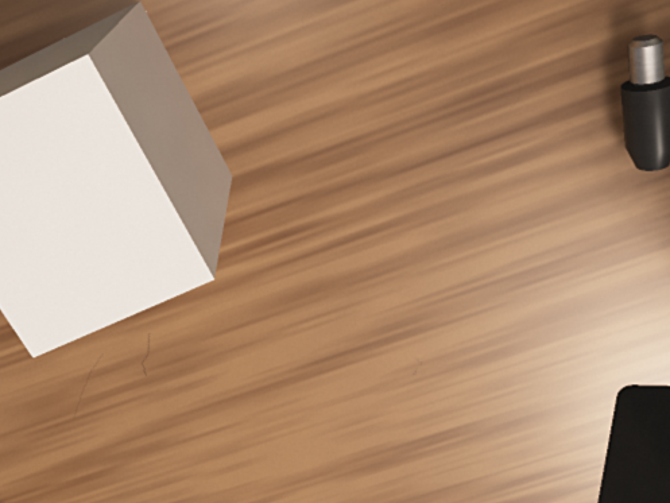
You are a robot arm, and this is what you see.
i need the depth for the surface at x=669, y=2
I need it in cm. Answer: about 27.4 centimeters
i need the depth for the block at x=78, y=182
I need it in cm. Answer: about 20.9 centimeters
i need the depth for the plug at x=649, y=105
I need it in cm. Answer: about 27.1 centimeters
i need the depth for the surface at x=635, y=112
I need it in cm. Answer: about 27.4 centimeters
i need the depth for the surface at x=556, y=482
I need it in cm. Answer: about 34.6 centimeters
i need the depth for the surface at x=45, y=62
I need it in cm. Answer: about 22.6 centimeters
